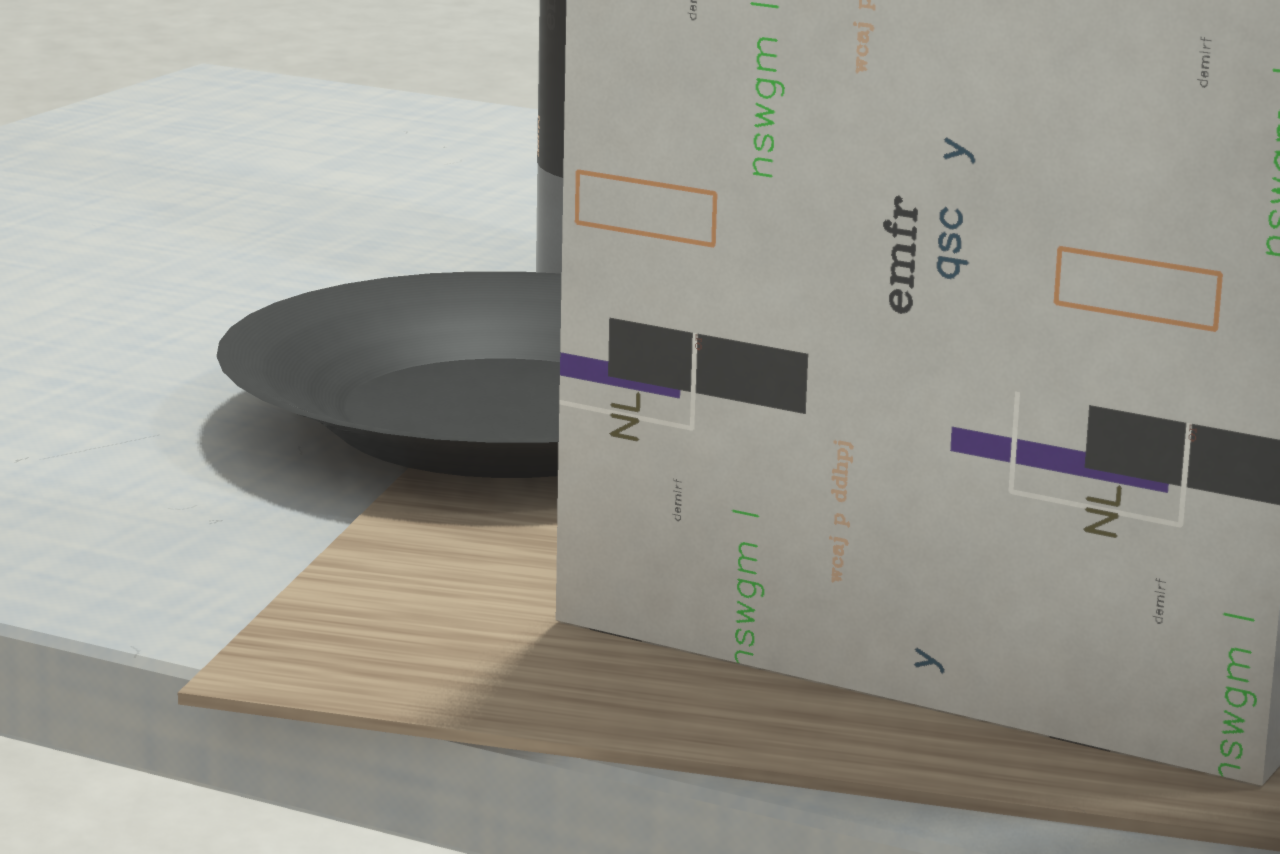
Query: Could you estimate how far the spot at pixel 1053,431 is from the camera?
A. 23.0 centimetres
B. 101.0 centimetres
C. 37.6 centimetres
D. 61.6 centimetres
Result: D
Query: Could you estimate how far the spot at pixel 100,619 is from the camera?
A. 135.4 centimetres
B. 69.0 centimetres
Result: B
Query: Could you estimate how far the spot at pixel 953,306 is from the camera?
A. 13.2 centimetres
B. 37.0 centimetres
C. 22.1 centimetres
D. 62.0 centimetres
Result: D
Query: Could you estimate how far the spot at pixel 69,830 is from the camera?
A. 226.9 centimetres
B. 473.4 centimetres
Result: A
